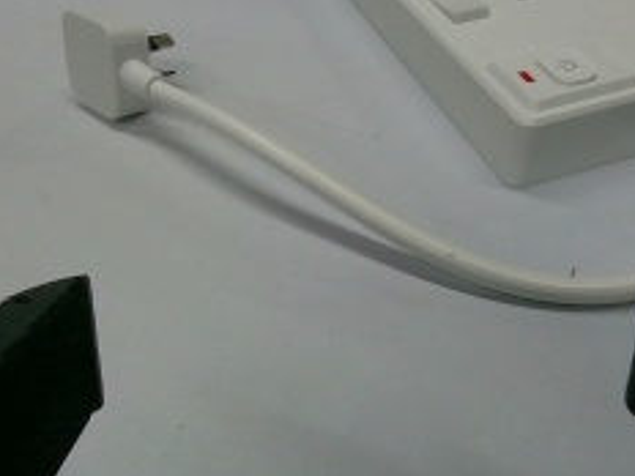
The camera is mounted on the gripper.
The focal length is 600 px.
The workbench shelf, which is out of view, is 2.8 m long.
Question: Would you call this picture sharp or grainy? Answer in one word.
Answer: Grainy

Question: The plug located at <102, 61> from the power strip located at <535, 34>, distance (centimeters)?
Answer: About 15.4 cm.

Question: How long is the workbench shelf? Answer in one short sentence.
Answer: The workbench shelf is 2.8 m long.

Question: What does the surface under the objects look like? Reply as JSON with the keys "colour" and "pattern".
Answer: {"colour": "light grey", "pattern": "plain"}

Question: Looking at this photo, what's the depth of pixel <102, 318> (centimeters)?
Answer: About 16.5 cm.

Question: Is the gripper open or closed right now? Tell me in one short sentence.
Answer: The gripper is open.

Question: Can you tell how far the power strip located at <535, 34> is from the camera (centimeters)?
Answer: About 20.7 cm.

